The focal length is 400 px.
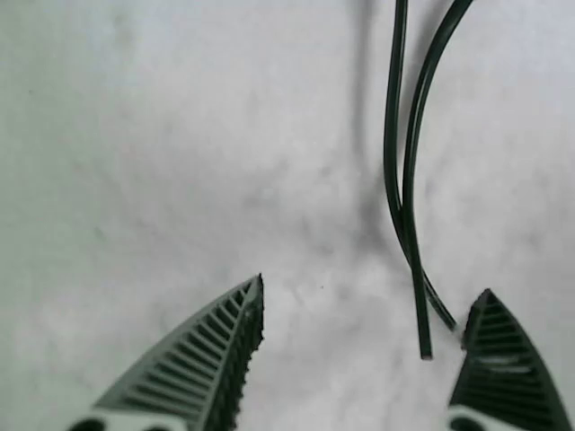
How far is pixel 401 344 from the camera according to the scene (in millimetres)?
152

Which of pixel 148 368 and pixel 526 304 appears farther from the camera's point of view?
pixel 526 304

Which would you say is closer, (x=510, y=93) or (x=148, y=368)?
(x=148, y=368)

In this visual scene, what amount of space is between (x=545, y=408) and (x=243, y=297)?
73mm

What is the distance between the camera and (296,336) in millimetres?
152

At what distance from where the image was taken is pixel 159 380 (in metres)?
0.09

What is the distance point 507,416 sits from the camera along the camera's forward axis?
7.8 cm

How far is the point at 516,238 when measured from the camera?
148 mm

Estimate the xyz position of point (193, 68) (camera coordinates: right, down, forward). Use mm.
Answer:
(-34, -53, 144)

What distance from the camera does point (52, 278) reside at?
0.15 metres

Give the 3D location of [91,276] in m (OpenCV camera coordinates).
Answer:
(-0.073, 0.021, 0.151)

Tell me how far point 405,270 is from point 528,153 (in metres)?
0.06

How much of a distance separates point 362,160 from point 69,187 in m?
0.11

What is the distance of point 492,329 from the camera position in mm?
96

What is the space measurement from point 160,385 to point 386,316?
0.09 meters

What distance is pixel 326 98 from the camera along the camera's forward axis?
0.474ft

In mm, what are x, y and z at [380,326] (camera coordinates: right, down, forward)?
(34, 40, 151)

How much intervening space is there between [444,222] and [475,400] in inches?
3.00

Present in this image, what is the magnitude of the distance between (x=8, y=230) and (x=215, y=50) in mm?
100

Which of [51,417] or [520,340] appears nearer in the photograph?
[520,340]

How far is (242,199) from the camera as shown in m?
0.15
